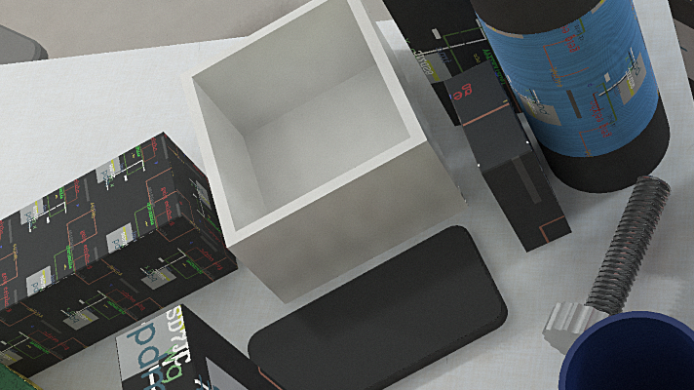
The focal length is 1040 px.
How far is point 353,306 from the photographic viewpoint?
2.084 ft

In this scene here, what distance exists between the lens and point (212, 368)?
469 millimetres

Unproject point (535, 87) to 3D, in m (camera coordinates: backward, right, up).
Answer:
(-0.540, 0.098, 0.056)

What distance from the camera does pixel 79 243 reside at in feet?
2.19

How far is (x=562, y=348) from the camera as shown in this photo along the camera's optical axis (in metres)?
0.56

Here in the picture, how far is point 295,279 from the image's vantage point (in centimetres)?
65.1

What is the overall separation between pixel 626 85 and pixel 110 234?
0.33m

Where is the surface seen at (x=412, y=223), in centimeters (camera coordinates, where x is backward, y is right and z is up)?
(-64.4, 4.1, -1.8)

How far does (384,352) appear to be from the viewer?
0.61 m

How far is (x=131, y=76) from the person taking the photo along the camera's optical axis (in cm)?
85.2

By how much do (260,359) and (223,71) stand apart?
0.20 m

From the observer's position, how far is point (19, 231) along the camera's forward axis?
0.70 meters

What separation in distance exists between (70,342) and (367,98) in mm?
261

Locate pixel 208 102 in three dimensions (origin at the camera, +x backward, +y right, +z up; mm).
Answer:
(-710, -94, 63)

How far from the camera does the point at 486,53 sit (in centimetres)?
62.2

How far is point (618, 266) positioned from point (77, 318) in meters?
0.35
